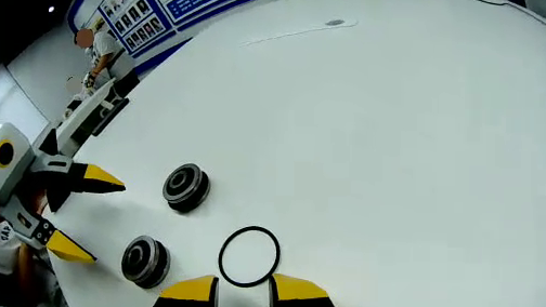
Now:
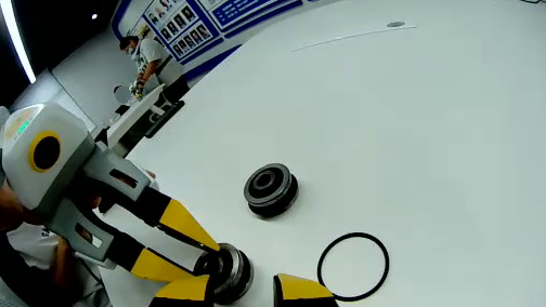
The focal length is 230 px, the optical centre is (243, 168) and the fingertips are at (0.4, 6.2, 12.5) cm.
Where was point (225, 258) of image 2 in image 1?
[144, 248]
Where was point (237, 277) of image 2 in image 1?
[153, 264]
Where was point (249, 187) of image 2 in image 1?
[167, 186]
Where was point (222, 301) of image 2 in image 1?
[145, 285]
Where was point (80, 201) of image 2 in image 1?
[24, 196]
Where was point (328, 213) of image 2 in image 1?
[232, 208]
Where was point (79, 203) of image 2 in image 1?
[23, 198]
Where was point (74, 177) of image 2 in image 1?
[22, 176]
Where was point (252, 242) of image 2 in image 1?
[170, 235]
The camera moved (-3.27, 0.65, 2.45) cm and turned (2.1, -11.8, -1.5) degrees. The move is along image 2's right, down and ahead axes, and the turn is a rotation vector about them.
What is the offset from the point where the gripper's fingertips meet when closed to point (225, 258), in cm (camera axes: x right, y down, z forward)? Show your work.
Match in image 1: (144, 248)
Lens distortion: too large to triangulate
Depth ≈ 14.6 cm
Right of the camera ≈ -1.2 cm
Down from the camera ≈ 6.1 cm
From the fingertips = (right, down, depth) - fingertips = (-1.2, 6.1, 14.6) - (0.4, 6.2, 12.5) = (-1.6, -0.1, 2.1) cm
Between the fingers? no
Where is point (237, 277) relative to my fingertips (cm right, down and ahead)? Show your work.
Match in image 1: (153, 264)
Lens distortion: too large to triangulate
Depth ≈ 13.5 cm
Right of the camera ≈ -0.4 cm
Down from the camera ≈ 7.0 cm
From the fingertips = (right, down, depth) - fingertips = (-0.4, 7.0, 13.5) - (0.4, 6.2, 12.5) = (-0.8, 0.8, 1.0) cm
Between the fingers? maybe
